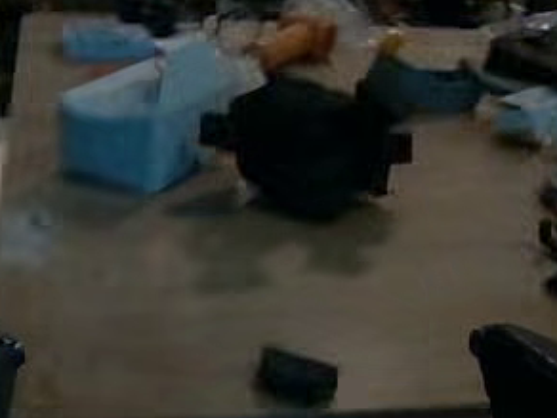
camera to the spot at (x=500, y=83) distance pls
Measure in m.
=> 0.764 m
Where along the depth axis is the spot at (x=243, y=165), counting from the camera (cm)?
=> 49.1 cm
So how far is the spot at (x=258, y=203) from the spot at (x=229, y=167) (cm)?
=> 5.8 cm
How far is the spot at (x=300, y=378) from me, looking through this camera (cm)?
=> 32.7 cm
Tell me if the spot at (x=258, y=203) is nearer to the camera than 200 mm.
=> no
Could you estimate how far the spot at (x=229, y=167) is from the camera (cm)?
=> 53.4 cm
